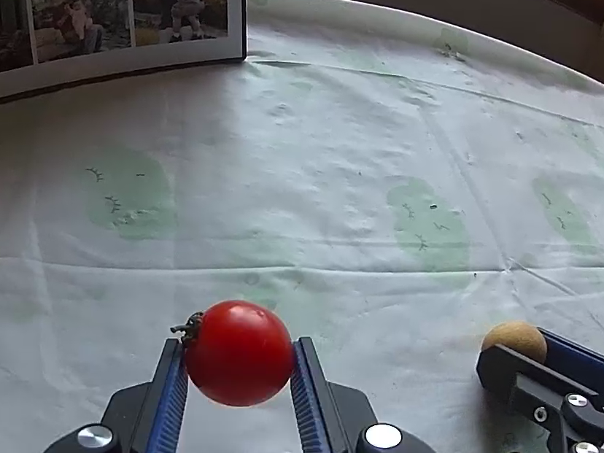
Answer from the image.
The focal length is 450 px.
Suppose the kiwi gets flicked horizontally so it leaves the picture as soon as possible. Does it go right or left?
right
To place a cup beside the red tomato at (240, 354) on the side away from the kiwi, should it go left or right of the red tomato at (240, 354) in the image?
left
